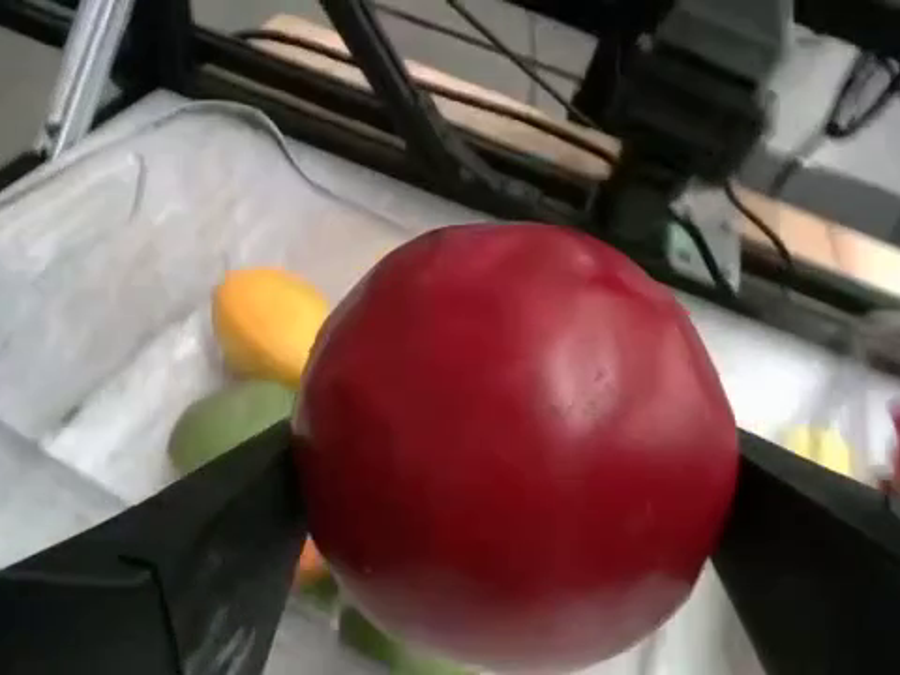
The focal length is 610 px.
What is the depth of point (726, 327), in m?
0.44
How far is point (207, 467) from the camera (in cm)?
8.3
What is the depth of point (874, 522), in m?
0.07
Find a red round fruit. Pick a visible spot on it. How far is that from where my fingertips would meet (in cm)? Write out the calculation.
Where the fingertips would meet: pixel (496, 444), depth ≈ 10.9 cm
Red round fruit: pixel (514, 435), depth ≈ 7.1 cm
Ahead = object depth - fingertip depth = 7.1 - 10.9 = -3.8 cm
Right of the fingertips ≈ -0.1 cm
Down from the fingertips ≈ -0.7 cm
Straight-line distance = sqrt(ahead^2 + right^2 + down^2) = sqrt((-3.8)^2 + (-0.1)^2 + (-0.7)^2) = 3.9 cm
